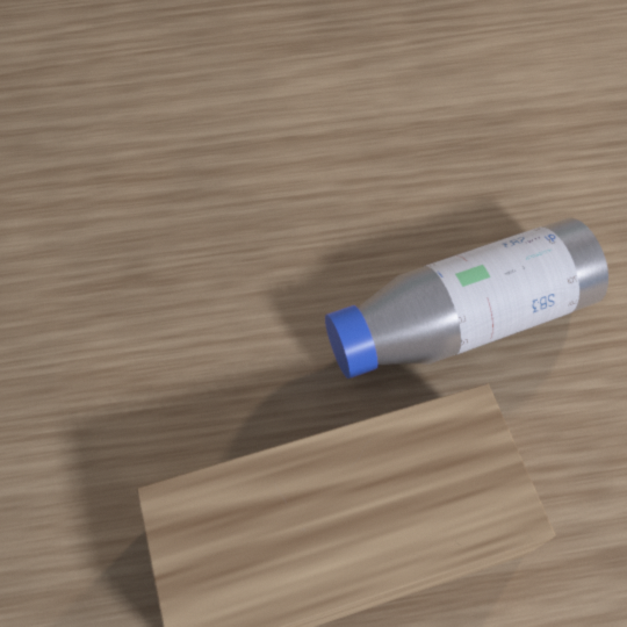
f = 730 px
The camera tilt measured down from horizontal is 63 deg.
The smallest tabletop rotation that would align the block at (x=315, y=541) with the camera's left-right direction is 17 deg.
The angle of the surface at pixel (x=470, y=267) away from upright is 74 deg.
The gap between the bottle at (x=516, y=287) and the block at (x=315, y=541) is 2.5 cm.
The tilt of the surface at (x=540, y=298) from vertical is 39 deg.
